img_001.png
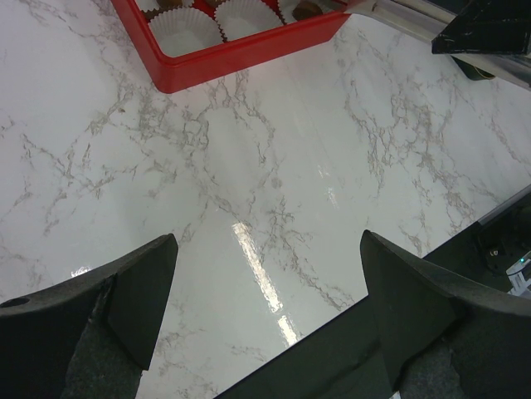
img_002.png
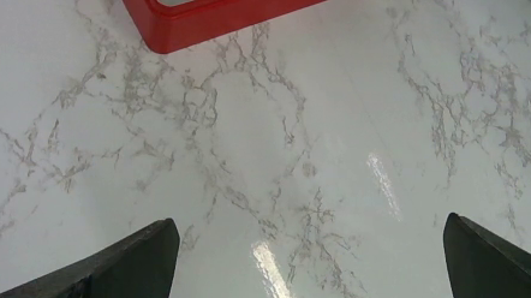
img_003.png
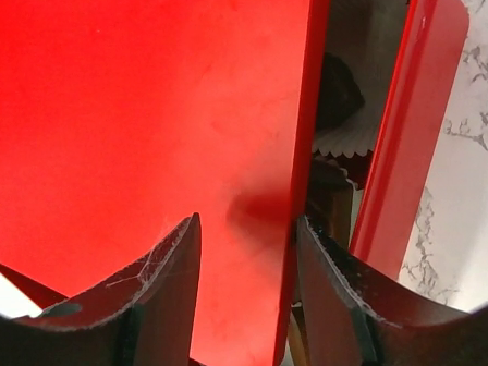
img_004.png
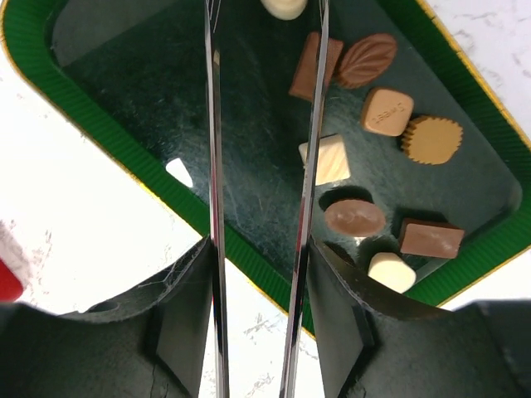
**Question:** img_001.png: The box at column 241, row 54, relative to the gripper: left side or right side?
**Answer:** left

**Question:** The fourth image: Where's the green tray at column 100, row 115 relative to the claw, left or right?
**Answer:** left

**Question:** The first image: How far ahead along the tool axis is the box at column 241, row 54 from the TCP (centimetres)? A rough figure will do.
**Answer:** approximately 25 centimeters

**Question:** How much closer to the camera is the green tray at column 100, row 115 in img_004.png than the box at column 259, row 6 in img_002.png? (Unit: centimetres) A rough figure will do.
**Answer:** 18 centimeters

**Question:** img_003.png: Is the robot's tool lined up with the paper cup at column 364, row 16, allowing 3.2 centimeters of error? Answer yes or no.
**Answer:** no

